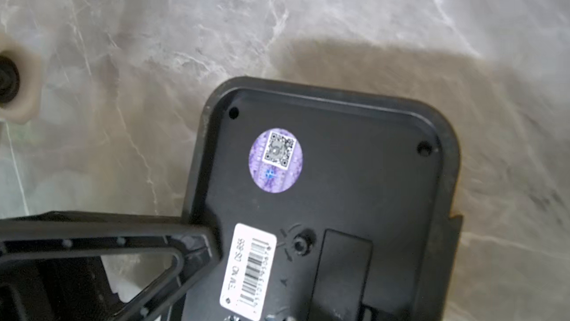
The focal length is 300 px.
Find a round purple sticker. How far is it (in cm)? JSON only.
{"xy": [276, 158], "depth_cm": 11.8}
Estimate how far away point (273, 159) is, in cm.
11.8
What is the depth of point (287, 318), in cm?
11.2
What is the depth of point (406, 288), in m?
0.099
